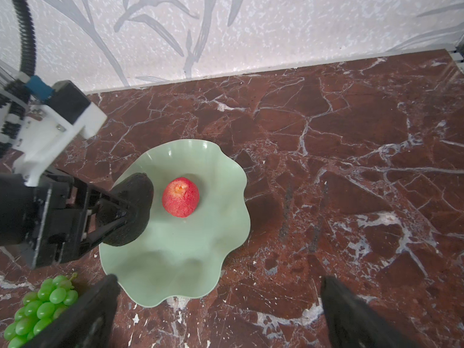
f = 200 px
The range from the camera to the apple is 30.7 cm.
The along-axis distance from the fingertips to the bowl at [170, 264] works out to 15.1 cm.
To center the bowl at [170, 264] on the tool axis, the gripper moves 6.6 cm left and 17.0 cm down.
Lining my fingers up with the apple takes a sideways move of 5.1 cm left.
